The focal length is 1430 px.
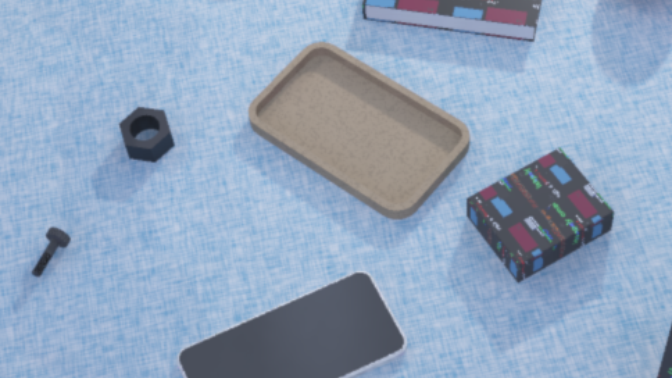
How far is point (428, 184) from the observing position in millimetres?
1114

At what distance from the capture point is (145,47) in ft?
4.017

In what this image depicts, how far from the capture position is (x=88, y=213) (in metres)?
1.138

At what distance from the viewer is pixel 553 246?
106.0 centimetres

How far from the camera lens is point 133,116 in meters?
1.161

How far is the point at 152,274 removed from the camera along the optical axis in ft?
3.621

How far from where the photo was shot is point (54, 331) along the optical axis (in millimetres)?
1083

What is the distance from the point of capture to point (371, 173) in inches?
44.72

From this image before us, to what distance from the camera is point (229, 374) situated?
3.427 feet
